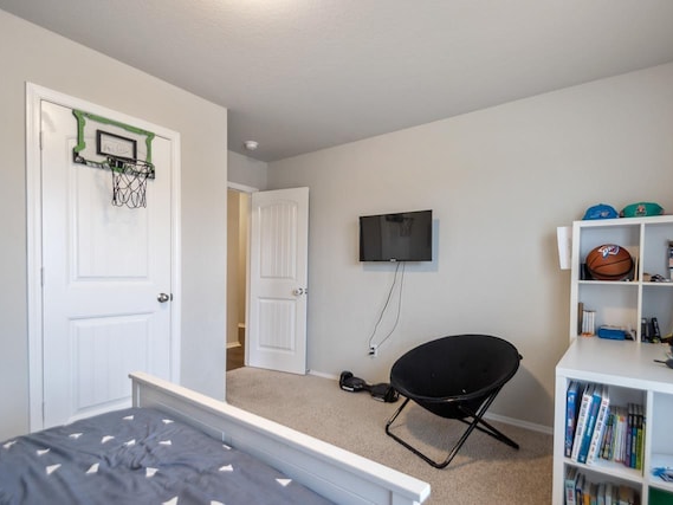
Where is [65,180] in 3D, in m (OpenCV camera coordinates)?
(-1.57, -0.42, 2.06)

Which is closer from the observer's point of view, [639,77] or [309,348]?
[639,77]

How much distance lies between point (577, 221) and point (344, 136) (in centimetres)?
217

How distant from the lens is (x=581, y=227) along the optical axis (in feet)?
7.68

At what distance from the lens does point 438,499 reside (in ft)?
6.03

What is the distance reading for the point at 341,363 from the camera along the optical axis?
378 cm

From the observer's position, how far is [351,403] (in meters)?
3.11

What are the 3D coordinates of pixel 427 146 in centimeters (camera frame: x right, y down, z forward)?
(82, -96, 321)

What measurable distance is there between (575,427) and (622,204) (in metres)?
1.61

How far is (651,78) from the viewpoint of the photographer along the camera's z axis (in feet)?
7.48

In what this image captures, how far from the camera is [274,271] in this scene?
4.10 metres

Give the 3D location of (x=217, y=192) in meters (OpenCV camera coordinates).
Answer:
(-0.97, -0.49, 2.89)

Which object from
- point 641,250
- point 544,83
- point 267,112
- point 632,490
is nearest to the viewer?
point 632,490

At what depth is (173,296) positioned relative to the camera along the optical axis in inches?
102

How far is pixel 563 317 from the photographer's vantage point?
2.56 m

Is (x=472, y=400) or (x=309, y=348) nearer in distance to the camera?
(x=472, y=400)

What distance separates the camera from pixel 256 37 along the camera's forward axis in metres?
2.01

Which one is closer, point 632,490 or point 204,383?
point 632,490

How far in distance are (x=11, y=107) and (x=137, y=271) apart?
3.61 feet

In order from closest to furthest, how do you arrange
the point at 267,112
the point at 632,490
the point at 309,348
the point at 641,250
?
the point at 632,490 → the point at 641,250 → the point at 267,112 → the point at 309,348

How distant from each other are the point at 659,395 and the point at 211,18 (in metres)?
2.91

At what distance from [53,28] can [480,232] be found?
3120mm

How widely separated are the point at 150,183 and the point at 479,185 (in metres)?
2.52
